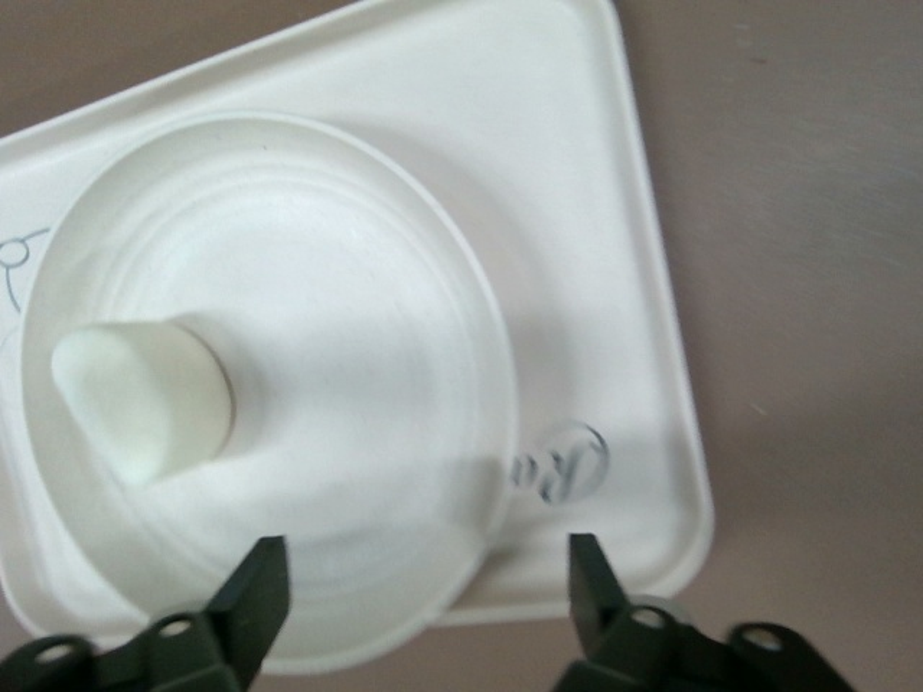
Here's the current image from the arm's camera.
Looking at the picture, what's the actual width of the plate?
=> 20.7 cm
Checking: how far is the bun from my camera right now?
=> 20.1 cm
